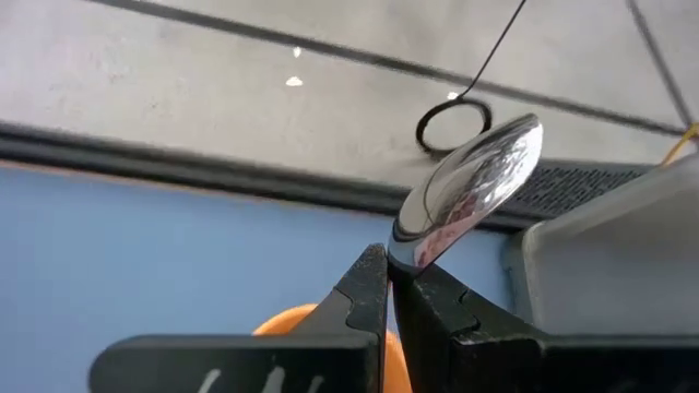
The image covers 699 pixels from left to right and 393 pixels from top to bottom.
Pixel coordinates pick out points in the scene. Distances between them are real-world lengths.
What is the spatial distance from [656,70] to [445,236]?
8.535ft

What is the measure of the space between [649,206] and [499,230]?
110 millimetres

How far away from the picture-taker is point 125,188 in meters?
0.233

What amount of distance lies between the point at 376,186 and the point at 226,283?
0.122 meters

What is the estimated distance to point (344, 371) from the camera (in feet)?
0.114

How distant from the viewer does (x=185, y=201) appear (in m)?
0.240

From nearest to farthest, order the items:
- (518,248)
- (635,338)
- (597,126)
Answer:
(635,338) → (518,248) → (597,126)

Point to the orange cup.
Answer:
(286, 323)

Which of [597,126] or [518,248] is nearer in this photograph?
[518,248]

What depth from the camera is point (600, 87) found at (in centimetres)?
175.4

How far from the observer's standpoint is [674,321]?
0.172 metres

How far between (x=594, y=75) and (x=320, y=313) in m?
2.221

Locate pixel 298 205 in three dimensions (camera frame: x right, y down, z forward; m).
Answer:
(-0.039, 0.005, 0.260)

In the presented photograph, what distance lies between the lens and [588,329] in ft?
0.712

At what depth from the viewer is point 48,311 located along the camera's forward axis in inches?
7.82

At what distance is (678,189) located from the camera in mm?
180

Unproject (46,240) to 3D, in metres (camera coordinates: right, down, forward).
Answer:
(-0.186, 0.025, 0.212)

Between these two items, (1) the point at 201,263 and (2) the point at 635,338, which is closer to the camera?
(2) the point at 635,338
